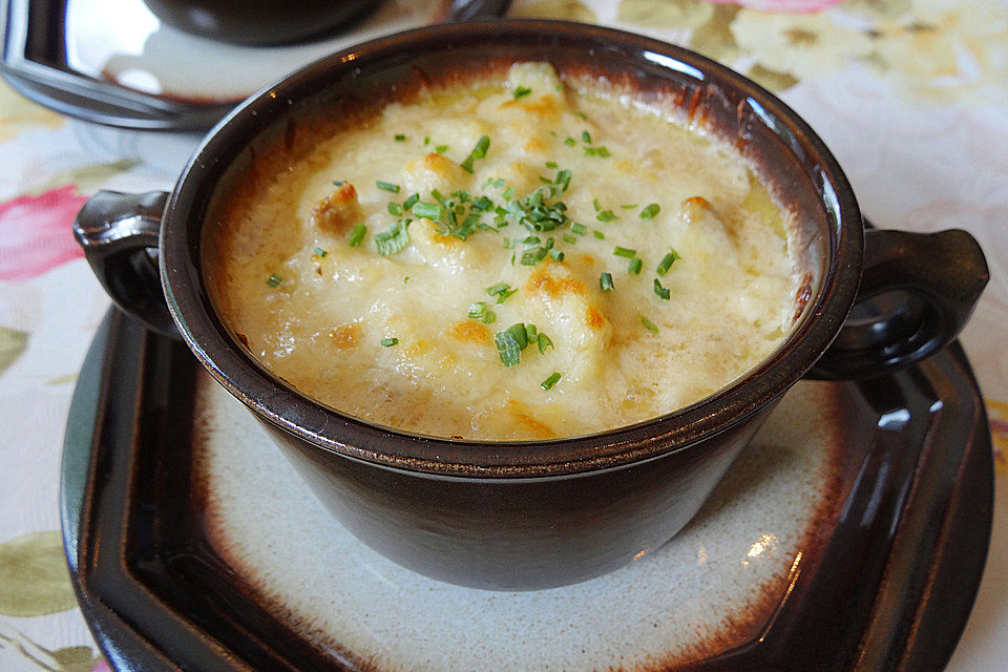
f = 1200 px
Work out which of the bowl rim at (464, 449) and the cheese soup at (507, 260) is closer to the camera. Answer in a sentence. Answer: Pretty sure it's the bowl rim.
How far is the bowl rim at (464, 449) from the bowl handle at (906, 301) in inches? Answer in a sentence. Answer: It comes to 3.5 in.
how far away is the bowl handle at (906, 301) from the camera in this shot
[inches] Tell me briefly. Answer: Maybe 8.2 in.
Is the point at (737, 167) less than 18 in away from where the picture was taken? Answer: yes
